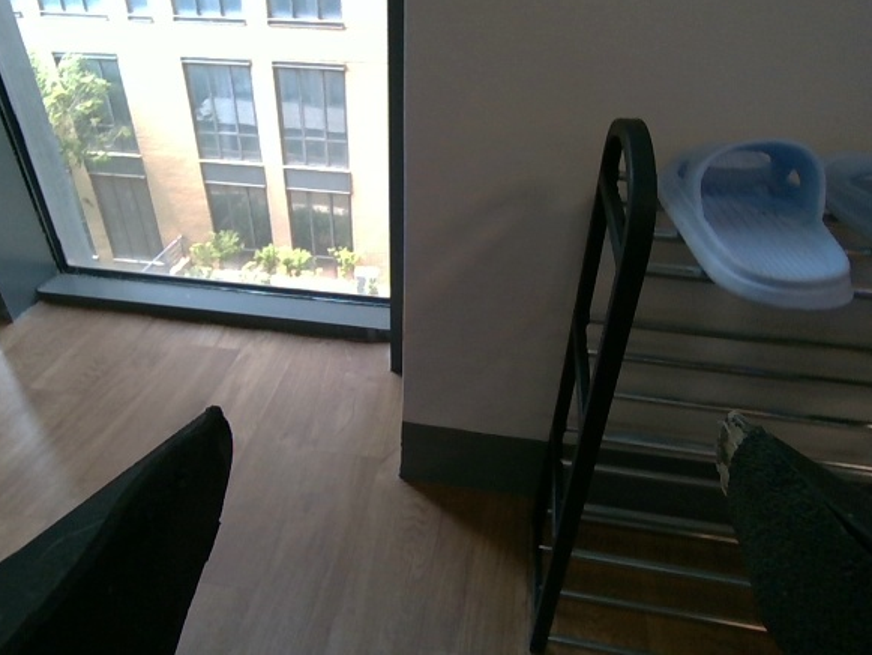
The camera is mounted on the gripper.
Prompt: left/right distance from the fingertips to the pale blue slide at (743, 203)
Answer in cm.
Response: That's 22.7 centimeters right.

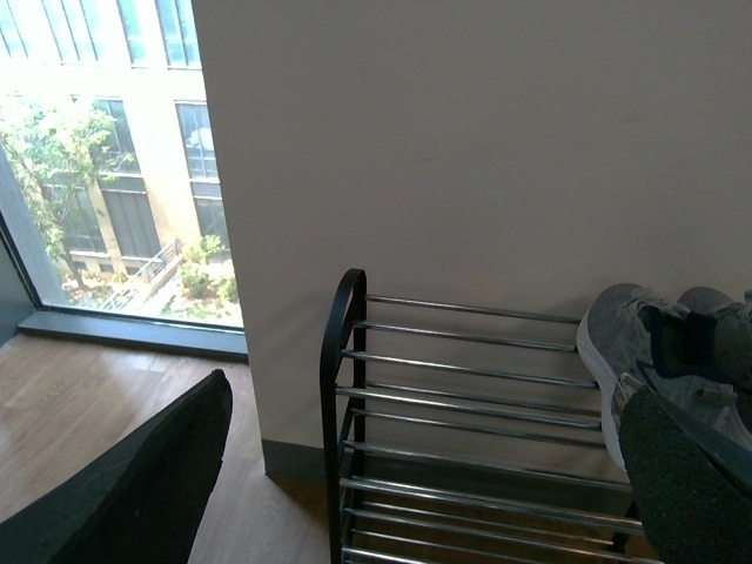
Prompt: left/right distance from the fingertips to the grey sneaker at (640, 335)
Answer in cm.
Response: That's 23.5 centimeters right.

